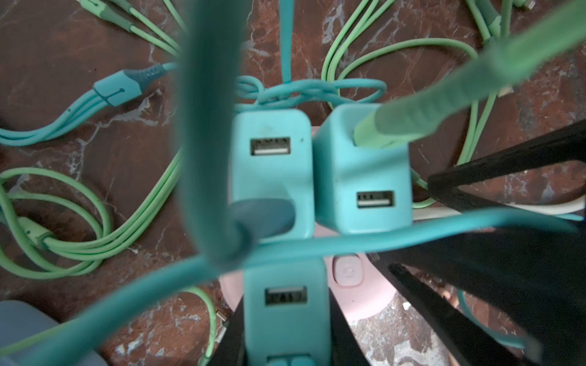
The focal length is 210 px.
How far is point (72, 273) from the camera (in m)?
0.125
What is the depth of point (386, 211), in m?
0.063
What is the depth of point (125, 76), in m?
0.124
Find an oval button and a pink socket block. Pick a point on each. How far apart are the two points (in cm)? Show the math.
Oval button: at (347, 270), depth ~ 10.8 cm
Pink socket block: at (377, 297), depth ~ 10.8 cm
Gap in the image plane ~ 2.1 cm
Depth gap = 10.8 - 10.8 = 0.0 cm
Straight-line distance = sqrt(gap in the image plane**2 + depth gap**2) = sqrt(2.1**2 + 0.0**2) = 2.1 cm
